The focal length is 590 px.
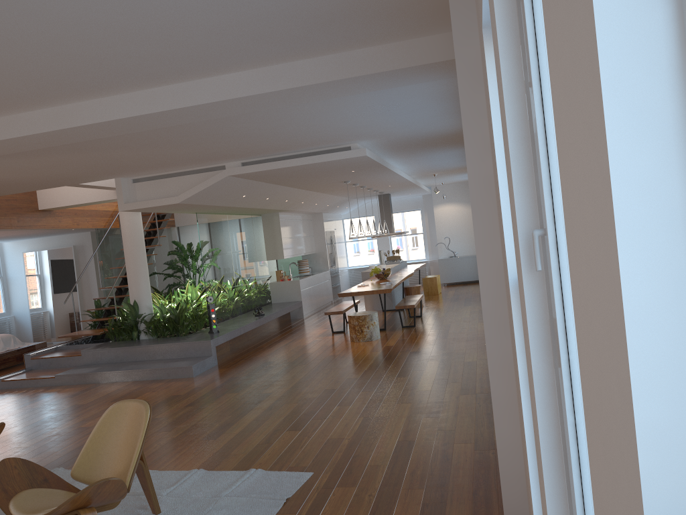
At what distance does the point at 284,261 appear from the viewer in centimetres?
1374

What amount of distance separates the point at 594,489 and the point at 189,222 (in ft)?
44.5

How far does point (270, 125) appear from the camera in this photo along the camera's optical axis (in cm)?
559

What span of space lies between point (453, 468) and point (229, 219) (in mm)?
7933

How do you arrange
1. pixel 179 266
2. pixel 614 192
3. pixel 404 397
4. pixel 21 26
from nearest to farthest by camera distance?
pixel 614 192 → pixel 21 26 → pixel 404 397 → pixel 179 266

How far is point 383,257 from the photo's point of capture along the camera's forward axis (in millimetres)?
14170

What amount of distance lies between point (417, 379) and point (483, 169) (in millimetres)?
3710

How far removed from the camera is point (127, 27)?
3.12 m

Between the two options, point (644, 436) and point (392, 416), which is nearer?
point (644, 436)

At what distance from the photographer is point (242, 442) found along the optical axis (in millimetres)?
4888

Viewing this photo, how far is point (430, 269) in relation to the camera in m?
16.8

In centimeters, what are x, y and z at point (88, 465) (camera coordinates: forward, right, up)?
(352, -151, -123)

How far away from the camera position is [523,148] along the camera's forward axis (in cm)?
142

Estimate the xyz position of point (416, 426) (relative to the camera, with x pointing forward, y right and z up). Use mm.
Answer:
(4792, 592, -1359)

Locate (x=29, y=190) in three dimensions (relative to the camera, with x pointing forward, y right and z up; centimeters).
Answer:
(813, -430, 91)

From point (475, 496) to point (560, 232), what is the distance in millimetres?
2619

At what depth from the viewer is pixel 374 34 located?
3.67 m

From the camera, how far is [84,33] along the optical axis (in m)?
3.13

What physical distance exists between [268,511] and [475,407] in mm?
2244

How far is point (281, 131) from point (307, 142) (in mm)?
848

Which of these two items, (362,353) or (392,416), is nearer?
(392,416)

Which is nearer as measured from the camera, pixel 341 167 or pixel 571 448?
pixel 571 448

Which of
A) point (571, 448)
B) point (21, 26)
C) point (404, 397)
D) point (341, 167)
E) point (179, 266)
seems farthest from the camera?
point (179, 266)
